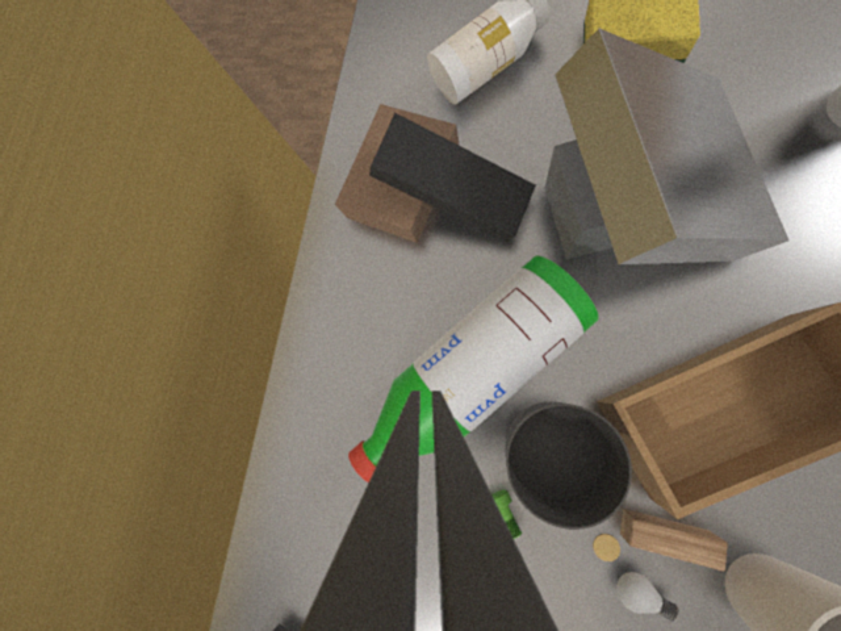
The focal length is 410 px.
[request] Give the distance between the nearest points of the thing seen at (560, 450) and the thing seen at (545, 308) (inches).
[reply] 0.6 inches.
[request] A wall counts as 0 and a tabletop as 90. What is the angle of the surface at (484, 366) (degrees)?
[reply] 80°.
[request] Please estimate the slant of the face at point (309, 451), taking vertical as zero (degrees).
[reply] 90°.
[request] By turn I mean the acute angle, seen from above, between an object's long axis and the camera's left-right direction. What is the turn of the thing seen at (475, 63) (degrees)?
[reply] 34°.
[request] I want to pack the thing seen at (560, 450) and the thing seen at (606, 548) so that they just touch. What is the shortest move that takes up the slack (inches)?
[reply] 1.2 inches.
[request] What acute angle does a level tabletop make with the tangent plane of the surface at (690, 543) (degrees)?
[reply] 0°.
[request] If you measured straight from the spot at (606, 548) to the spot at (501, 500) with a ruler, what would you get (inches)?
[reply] 3.4 inches.
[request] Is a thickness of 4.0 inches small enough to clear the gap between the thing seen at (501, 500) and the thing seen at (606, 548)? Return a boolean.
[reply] False
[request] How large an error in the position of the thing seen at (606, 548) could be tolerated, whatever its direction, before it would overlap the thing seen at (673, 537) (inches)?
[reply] 0.2 inches.
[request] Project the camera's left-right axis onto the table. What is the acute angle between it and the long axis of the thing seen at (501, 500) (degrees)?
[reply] 63°.
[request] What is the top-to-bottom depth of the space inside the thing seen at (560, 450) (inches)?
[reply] 2.5 inches.
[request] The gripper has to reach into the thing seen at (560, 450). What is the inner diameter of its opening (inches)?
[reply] 2.9 inches.
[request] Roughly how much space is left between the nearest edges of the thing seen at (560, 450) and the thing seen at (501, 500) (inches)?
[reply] 0.4 inches.
